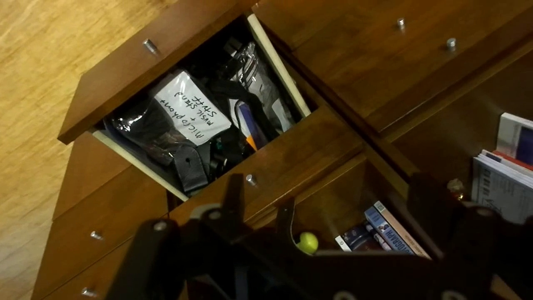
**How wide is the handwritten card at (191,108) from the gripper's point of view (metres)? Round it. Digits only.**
0.07

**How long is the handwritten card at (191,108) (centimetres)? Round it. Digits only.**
12

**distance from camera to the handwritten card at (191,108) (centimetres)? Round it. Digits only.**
50

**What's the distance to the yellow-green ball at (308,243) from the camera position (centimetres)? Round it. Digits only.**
51

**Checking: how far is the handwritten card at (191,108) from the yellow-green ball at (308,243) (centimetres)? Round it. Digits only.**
29

